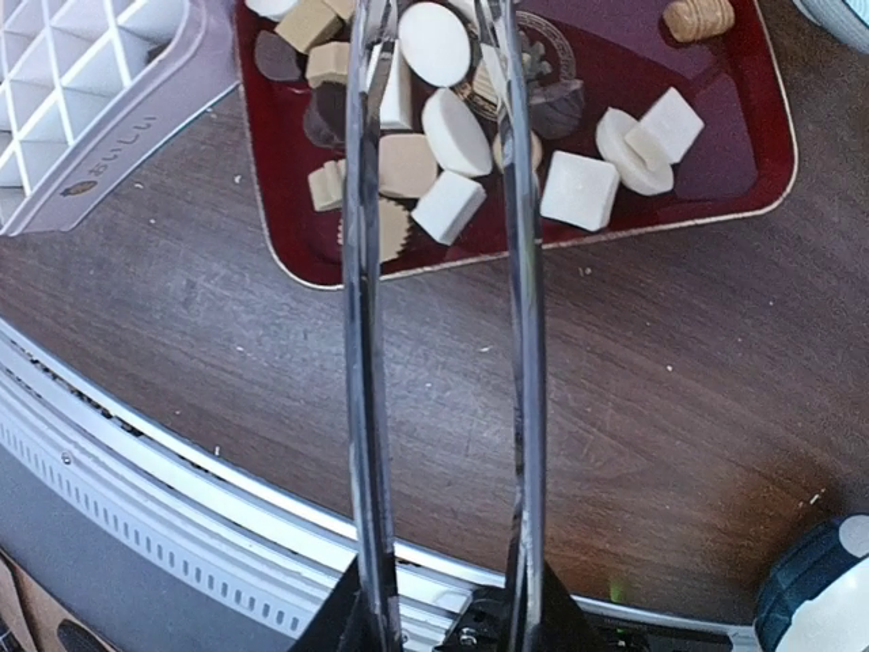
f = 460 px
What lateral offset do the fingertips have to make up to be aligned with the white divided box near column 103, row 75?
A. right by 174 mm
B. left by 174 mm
B
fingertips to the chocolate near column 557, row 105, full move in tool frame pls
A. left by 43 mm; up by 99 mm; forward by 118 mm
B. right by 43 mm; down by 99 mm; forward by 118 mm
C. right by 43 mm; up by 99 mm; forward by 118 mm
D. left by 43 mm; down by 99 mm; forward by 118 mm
C
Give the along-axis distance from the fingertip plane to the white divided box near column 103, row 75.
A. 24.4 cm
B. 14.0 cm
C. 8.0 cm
B
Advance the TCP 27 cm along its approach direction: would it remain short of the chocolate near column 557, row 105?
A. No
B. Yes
A
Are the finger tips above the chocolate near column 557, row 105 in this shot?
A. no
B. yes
A
